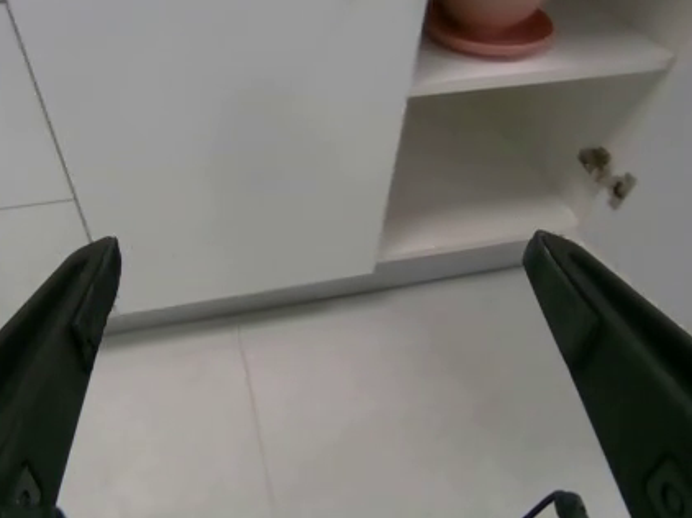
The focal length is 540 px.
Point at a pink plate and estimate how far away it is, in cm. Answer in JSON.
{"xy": [525, 40], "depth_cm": 66.3}
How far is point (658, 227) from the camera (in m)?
0.76
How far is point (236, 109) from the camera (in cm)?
56.5
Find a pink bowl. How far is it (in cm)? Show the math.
Pixel: (489, 10)
Edge pixels: (446, 10), (535, 10)
Apparent span = 535 - 446 = 89 px
Actual span ≈ 10.4 cm
Distance = focal length × actual span / apparent span = 540 × 10.4 / 89 = 63.1 cm
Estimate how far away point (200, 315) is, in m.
0.87
